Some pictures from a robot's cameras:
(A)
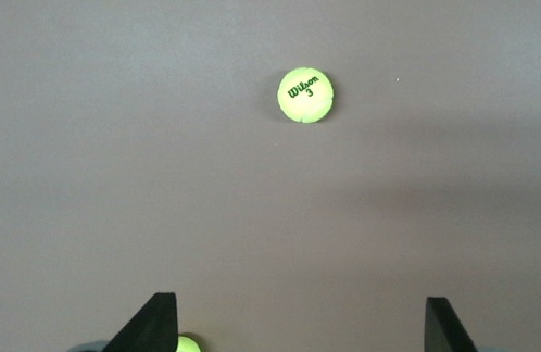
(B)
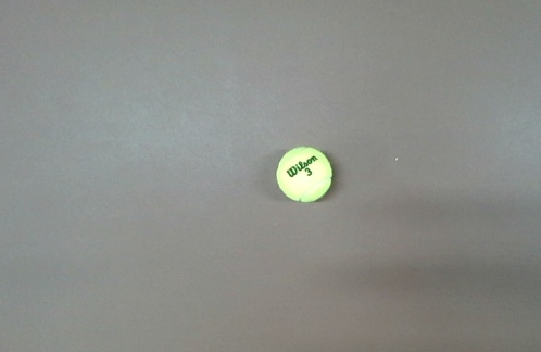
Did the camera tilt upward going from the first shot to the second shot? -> yes
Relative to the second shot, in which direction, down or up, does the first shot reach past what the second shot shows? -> down
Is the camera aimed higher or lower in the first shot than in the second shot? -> lower
